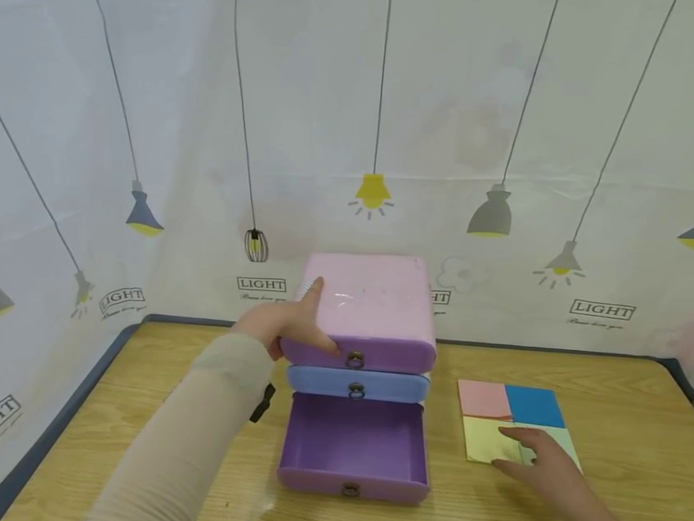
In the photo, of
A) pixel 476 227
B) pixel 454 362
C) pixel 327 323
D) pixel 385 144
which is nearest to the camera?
pixel 327 323

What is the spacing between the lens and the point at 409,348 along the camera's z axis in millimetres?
520

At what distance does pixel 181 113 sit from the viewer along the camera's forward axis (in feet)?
1.844

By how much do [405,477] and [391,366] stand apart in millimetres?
171

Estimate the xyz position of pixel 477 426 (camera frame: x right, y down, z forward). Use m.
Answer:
(0.199, 0.283, 0.639)

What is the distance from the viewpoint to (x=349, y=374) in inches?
22.17

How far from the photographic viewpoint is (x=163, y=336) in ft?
2.568

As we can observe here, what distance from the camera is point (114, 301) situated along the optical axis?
716 millimetres

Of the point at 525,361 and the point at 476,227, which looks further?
the point at 525,361

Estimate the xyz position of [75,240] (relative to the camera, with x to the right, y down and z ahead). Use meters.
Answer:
(-0.390, -0.032, 0.560)

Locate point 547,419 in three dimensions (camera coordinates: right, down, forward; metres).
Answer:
(0.306, 0.272, 0.649)

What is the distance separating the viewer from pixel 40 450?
0.569 m

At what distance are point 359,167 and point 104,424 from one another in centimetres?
60.2

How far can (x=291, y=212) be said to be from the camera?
66.0cm

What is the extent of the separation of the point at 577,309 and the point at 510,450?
28.8 cm

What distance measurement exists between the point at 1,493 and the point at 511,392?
2.528 ft

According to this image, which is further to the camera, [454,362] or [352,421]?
[454,362]

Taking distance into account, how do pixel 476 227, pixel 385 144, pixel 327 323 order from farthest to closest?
pixel 476 227 > pixel 385 144 > pixel 327 323

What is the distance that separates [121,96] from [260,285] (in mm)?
394

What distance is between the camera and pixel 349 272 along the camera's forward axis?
2.028ft

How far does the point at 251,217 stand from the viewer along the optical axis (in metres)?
0.669

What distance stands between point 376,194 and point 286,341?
28.4cm

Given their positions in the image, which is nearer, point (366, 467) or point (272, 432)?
point (366, 467)
